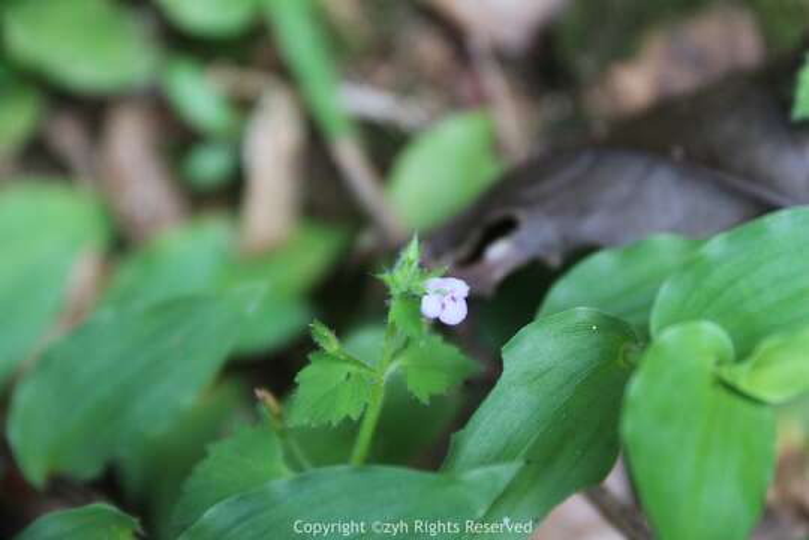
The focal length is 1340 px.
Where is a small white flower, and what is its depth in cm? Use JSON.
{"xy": [445, 300], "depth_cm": 23.0}
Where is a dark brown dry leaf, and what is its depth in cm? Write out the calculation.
Pixel: (588, 212)
Endpoints: (429, 242), (773, 197)
Span in pixels = sqrt((773 - 429)^2 + (242 - 197)^2) = 347 px
True span ≈ 7.8 cm
Distance = focal length * true span / span in pixels = 1340 * 7.8 / 347 = 30.1 cm
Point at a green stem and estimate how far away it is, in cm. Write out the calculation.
Pixel: (375, 401)
Endpoints: (357, 464), (394, 326)
Span in pixels = sqrt((394 - 357)^2 + (464 - 326)^2) = 143 px
True span ≈ 2.7 cm
Distance = focal length * true span / span in pixels = 1340 * 2.7 / 143 = 25.3 cm
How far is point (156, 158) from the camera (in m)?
0.41
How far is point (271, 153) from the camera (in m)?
0.39
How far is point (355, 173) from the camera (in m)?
0.38
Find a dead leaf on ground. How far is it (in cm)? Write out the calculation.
Pixel: (271, 168)
Endpoints: (264, 251), (280, 83)
Span in pixels = sqrt((280 - 264)^2 + (251 - 83)^2) = 169 px
True span ≈ 4.9 cm
Distance = focal length * true span / span in pixels = 1340 * 4.9 / 169 = 38.9 cm
